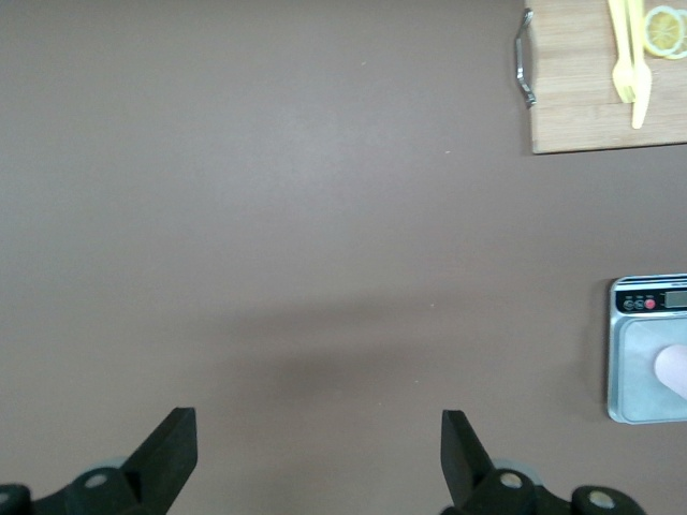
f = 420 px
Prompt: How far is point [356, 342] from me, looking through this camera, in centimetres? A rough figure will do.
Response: about 55 cm

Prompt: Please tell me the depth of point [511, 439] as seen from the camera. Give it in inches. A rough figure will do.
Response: about 23 in

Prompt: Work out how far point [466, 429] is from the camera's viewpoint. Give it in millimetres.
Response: about 133 mm

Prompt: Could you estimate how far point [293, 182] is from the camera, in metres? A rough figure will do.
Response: about 0.53 m

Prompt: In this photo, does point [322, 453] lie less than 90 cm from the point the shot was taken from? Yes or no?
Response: yes

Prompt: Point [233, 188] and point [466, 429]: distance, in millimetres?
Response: about 454 mm

